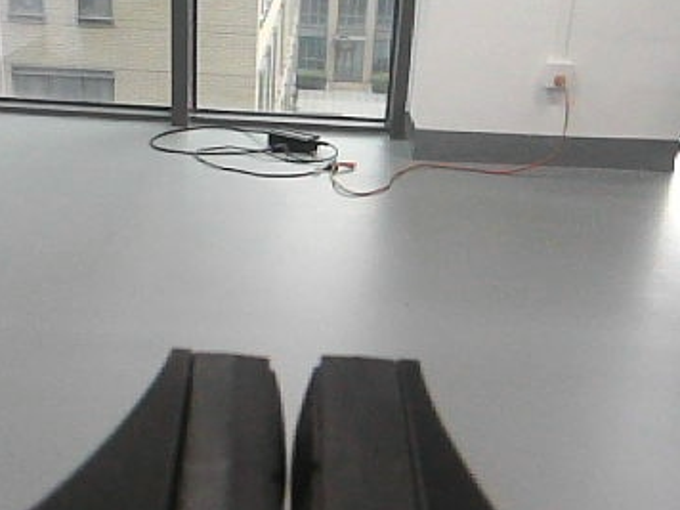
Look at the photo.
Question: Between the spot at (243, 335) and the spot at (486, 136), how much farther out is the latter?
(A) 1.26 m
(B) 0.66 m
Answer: (A)

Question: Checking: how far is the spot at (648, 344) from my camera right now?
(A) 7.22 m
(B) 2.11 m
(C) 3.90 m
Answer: (B)

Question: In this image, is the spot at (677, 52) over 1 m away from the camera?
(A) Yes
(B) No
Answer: (A)

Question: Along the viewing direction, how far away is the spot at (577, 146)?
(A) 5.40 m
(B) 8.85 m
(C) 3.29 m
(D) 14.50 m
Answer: (C)

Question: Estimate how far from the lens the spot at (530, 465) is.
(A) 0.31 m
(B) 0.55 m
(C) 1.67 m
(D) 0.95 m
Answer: (C)

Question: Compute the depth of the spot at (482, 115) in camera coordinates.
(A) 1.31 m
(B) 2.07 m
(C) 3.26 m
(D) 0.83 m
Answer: (C)

